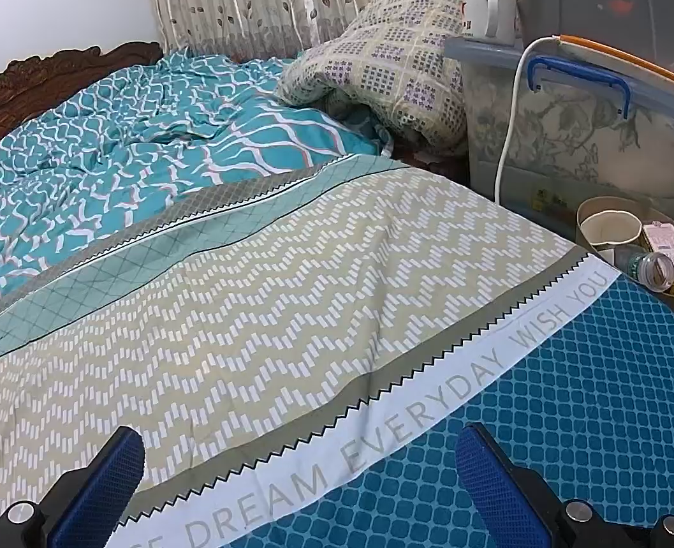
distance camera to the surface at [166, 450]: 240 mm.
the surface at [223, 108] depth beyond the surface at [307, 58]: 350 mm.
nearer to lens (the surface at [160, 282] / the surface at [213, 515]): The surface at [213, 515].
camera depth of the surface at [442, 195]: 492 mm.
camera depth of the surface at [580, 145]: 479 mm.
